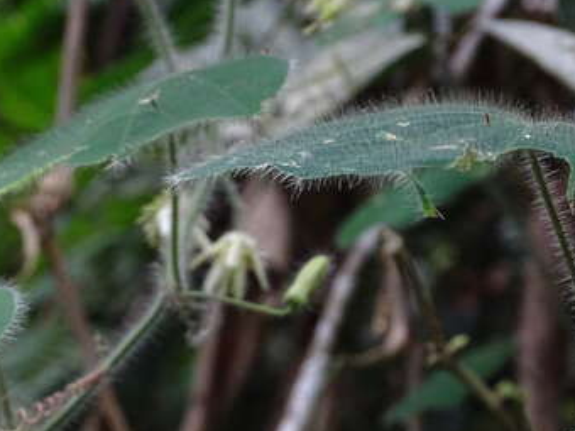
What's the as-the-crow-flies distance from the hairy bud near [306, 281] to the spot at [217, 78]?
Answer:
Around 4.4 centimeters.
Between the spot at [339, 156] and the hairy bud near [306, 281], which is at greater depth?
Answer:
The hairy bud near [306, 281].
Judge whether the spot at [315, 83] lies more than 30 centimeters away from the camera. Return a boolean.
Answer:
True
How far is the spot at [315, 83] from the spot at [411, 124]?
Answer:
Around 16.9 centimeters.
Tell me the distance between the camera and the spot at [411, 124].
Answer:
Around 25.6 centimeters.
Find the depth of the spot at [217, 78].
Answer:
Around 30.2 centimeters.
